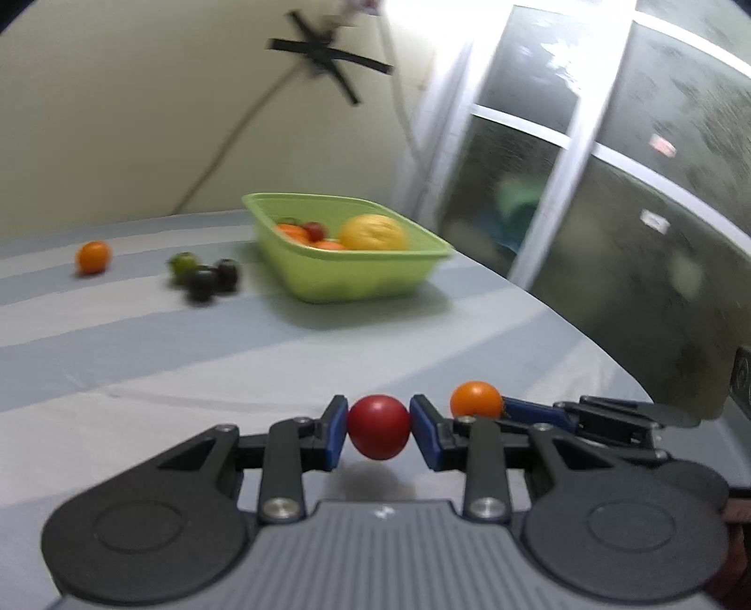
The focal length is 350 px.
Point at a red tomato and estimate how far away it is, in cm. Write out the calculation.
Location: (379, 424)
Endpoints: (379, 394), (379, 460)
Span in pixels = 460 - 394 = 66 px
True span ~ 2.8 cm
Depth = focal length * true span / span in pixels = 350 * 2.8 / 66 = 14.8 cm
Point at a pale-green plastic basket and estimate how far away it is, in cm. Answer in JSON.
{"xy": [319, 276], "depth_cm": 25.5}
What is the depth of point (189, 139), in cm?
35.0
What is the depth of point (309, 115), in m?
0.451
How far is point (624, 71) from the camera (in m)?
0.332
